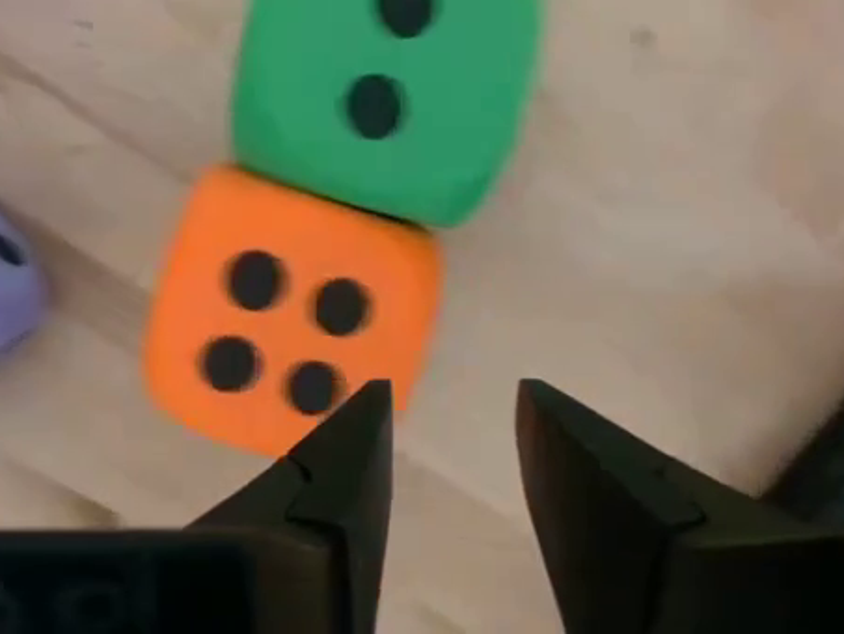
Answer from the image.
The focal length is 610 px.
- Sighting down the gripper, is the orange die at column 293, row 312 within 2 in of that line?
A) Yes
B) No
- A
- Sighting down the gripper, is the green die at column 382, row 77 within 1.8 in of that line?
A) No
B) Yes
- A
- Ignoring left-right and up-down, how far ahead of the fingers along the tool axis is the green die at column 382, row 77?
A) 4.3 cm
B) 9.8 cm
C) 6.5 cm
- C
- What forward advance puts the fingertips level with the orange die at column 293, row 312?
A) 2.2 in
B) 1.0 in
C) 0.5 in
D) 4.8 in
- A
